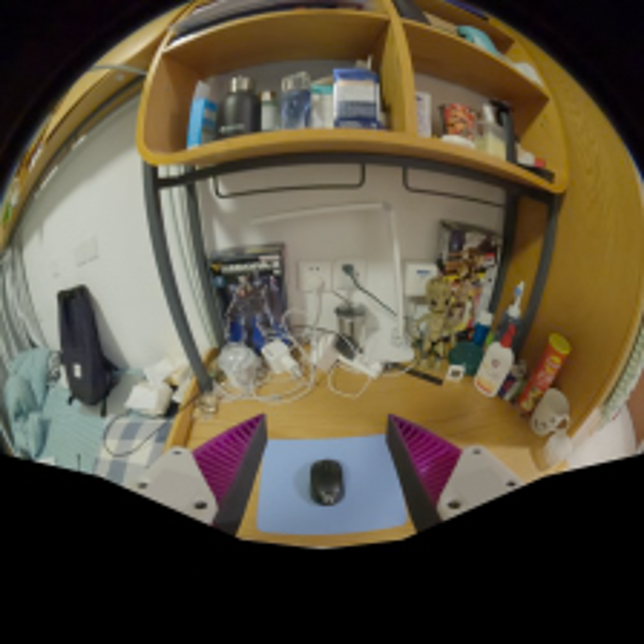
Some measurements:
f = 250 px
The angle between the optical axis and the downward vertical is 56 deg.
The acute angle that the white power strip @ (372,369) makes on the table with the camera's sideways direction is 38 deg.
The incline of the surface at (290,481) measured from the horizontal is 1 deg.
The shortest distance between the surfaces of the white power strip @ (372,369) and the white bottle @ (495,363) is 0.25 m.
